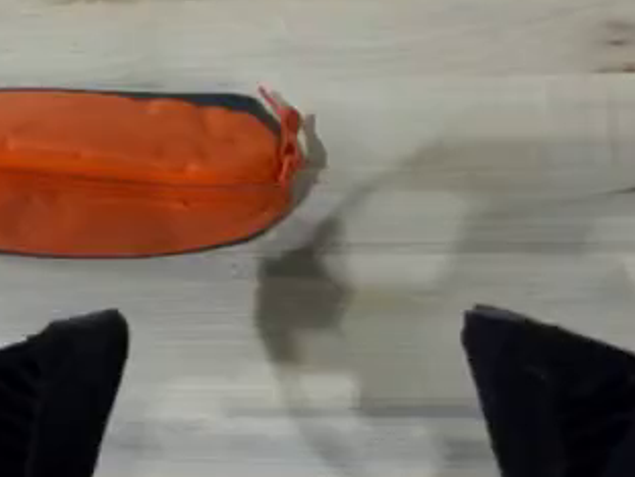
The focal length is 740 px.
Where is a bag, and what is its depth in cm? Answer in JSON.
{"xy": [25, 172], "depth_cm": 32.1}
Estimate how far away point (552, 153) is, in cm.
38.3
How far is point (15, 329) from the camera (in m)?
0.42
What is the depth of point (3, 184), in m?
0.33
